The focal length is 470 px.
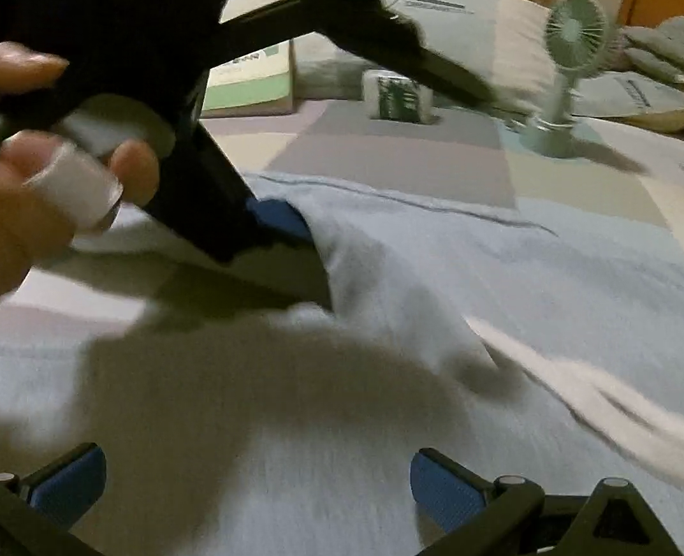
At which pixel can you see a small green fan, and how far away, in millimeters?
(570, 74), 478 millimeters

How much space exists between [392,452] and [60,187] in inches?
6.22

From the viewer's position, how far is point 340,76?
68.7 cm

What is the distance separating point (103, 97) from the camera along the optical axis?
0.454 ft

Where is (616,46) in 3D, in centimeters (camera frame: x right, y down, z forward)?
(32.0, -26.8, 42.5)

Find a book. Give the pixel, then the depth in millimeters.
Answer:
[257,87], 654 millimeters

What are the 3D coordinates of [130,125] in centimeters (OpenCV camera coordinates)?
(-6.7, -5.2, 13.8)

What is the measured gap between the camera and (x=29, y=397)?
20.8cm

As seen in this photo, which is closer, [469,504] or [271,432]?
[469,504]

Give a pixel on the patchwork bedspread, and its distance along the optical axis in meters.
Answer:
(404, 157), 0.483 meters

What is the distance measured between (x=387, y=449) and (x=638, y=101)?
0.843 meters

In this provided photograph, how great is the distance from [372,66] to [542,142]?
282 millimetres

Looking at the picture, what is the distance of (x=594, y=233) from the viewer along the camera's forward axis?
1.180 feet

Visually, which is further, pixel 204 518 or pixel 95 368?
pixel 95 368

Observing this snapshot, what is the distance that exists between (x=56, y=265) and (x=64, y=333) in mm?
98

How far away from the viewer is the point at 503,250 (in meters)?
0.320

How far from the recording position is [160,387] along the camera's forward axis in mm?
216

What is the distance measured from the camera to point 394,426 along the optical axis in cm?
19.8

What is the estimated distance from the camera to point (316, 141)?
0.531 m

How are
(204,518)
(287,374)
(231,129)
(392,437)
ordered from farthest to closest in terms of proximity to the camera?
(231,129) → (287,374) → (392,437) → (204,518)

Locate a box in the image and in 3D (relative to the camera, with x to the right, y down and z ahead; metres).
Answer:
(398, 97), at (0.077, -0.231, 0.575)
